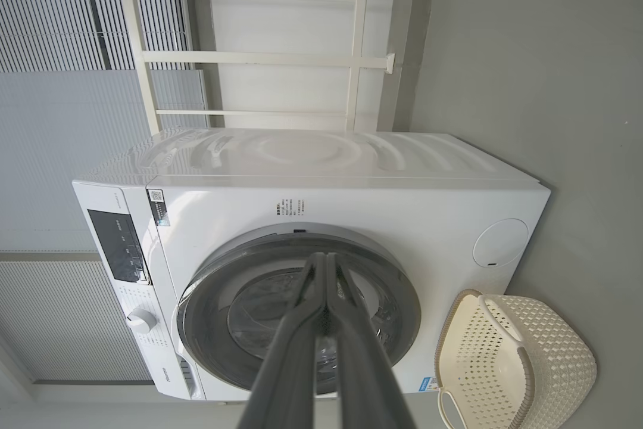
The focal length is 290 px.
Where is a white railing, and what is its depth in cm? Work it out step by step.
Location: (355, 61)
Edges: (135, 67), (393, 67)
Apparent size = 393 - 135 = 258 px
Real size ≈ 89.3 cm
Distance from the camera = focal length × real size / apparent size = 290 × 89.3 / 258 = 100.4 cm
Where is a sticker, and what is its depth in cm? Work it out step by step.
Location: (154, 192)
Edges: (154, 189), (163, 226)
Apparent size = √((163 - 154)² + (226 - 189)²) = 38 px
Real size ≈ 6.1 cm
Distance from the camera = focal length × real size / apparent size = 290 × 6.1 / 38 = 46.6 cm
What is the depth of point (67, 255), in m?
1.473
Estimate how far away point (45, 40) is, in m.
1.014
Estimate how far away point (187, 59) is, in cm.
100.8
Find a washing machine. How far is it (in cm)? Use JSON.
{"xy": [218, 203], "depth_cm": 45.6}
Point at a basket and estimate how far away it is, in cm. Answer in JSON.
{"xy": [540, 386], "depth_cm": 37.1}
